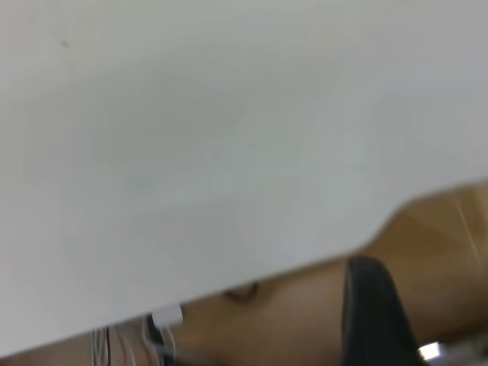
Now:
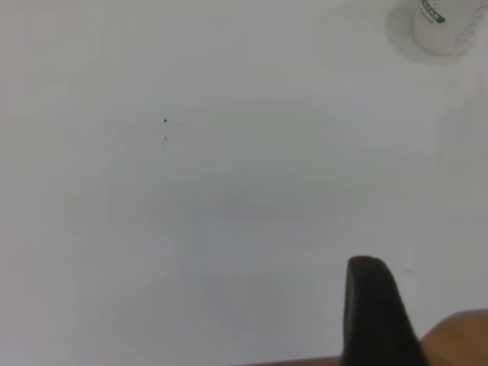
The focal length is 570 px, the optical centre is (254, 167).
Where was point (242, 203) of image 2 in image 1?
[167, 124]
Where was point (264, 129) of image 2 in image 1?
[175, 35]
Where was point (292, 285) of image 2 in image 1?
[236, 202]
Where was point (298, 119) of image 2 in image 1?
[210, 16]
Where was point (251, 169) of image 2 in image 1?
[170, 84]
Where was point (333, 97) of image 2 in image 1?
out of view
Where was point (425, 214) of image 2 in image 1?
[361, 100]
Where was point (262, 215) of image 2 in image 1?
[192, 134]
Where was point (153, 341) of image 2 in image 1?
[103, 288]
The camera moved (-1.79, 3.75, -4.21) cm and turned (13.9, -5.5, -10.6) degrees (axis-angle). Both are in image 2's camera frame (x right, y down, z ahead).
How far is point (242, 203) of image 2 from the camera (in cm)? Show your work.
Match in image 1: (167, 124)
Lens distortion: small
Corrected for the turn = (167, 124) rotated by (-13.9, 5.5, 10.6) degrees = (218, 252)
Shift in y = 252 − 203 = 49 px
Pixels from centre = 252 − 167 = 85 px
Depth = (focal length × move down − pixels from centre × move ahead) / shift = (570 × 3.75 − 85 × (-4.21)) / 49 = (2137.5 − (-357.85)) / 49 = 2495.35 / 49 = 50.9 cm
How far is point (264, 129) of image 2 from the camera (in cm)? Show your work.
Match in image 1: (175, 35)
Lens distortion: small
Corrected for the turn = (175, 35) rotated by (-13.9, 5.5, 10.6) degrees = (244, 169)
Shift in y = 169 − 129 = 40 px
Pixels from centre = 169 − 167 = 2 px
Depth = (focal length × move down − pixels from centre × move ahead) / shift = (570 × 3.75 − 2 × (-4.21)) / 40 = (2137.5 − (-8.42)) / 40 = 2145.92 / 40 = 53.6 cm
